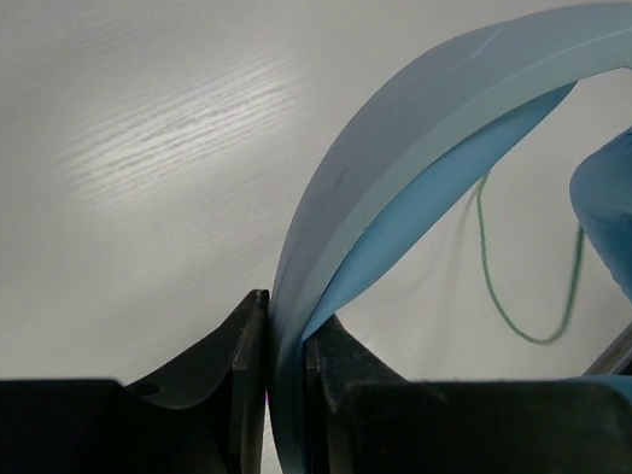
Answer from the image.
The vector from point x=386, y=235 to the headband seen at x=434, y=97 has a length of 3cm.
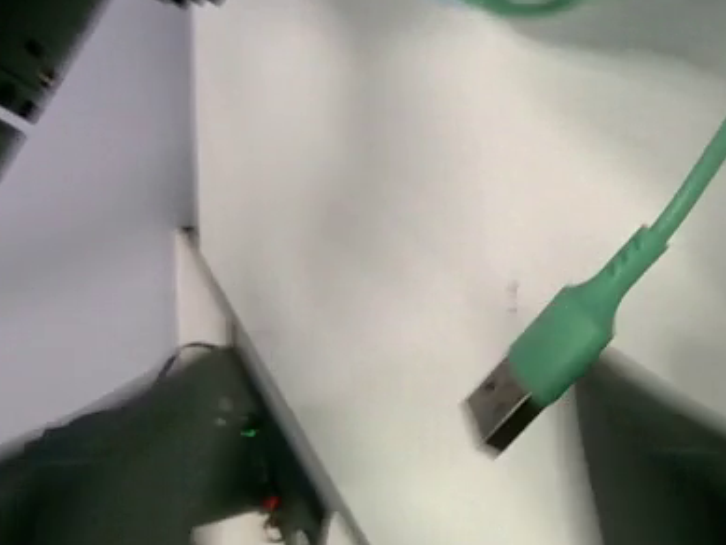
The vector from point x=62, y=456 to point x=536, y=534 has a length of 17cm.
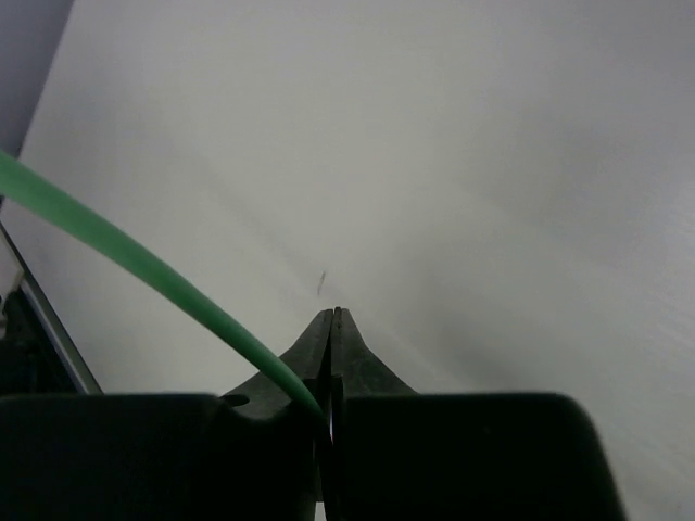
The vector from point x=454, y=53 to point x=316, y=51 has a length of 9cm.
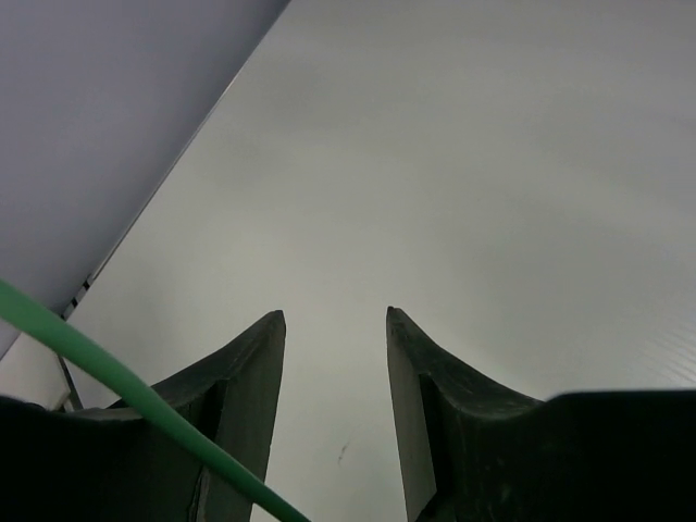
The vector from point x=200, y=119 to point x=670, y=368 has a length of 62cm.
